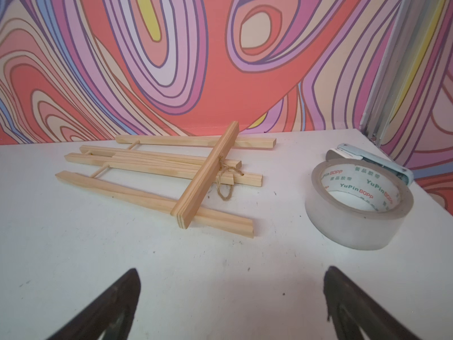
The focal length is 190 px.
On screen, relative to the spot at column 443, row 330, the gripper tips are higher.
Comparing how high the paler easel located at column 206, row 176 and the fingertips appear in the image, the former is higher.
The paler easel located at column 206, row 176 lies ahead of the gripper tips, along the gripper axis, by 15.9 cm.
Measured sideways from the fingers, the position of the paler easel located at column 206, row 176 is 3.8 cm to the left.
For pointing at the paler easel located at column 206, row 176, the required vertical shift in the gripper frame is down.
